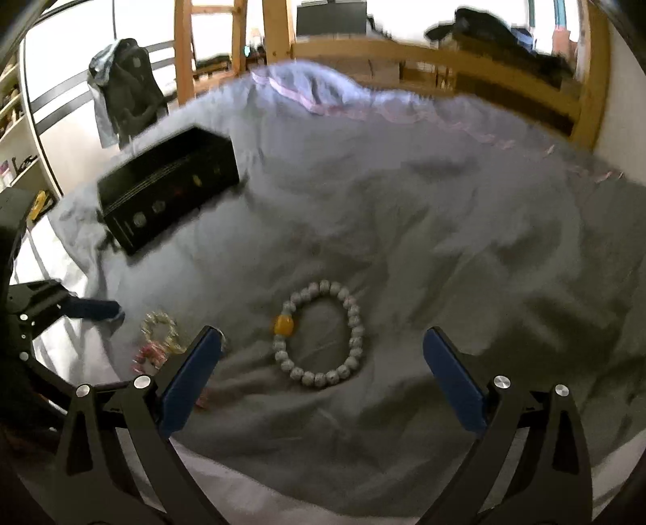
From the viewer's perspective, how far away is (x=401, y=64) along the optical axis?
1122 mm

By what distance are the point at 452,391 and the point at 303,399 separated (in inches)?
3.41

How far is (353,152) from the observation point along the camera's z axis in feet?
0.97

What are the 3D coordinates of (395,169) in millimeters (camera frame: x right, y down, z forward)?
(72, -91, 229)

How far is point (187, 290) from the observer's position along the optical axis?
0.605 feet

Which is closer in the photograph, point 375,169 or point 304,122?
point 375,169

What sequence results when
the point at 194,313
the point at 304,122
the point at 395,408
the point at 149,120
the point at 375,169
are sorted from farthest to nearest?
the point at 149,120 > the point at 304,122 > the point at 375,169 > the point at 194,313 > the point at 395,408

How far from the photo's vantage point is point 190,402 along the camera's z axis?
0.236ft

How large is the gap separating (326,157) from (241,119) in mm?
211

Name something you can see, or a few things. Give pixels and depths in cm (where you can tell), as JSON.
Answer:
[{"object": "black jewelry box", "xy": [167, 194], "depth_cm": 22.7}, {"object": "grey duvet", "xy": [464, 242], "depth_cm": 18.2}, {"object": "grey bead bracelet", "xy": [319, 333]}]

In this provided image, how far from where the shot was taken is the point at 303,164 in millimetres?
287

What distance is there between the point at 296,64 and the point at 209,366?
0.65m

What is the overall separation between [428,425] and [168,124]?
1.807 feet

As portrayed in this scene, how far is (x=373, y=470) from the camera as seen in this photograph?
97mm

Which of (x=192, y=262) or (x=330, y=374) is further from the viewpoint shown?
(x=192, y=262)

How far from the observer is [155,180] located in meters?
0.21

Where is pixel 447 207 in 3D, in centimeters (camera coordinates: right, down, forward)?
(11.5, -5.0, 20.8)

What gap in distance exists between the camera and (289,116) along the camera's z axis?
0.40m
